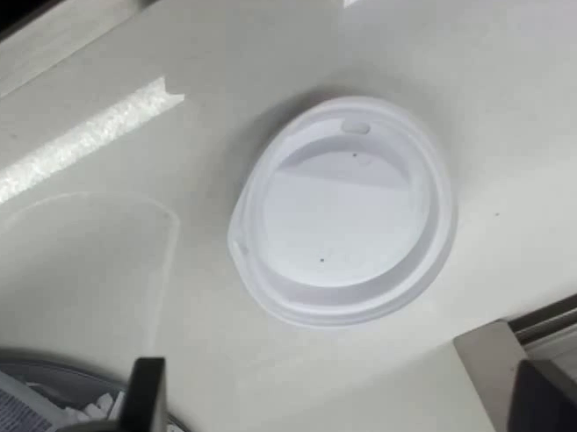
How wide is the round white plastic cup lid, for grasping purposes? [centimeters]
About 9.3 cm.

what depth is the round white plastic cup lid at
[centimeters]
About 26.5 cm.

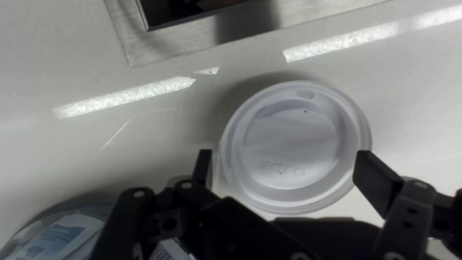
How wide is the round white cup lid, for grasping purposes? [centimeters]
About 8.0 cm.

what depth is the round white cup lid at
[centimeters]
About 16.4 cm.

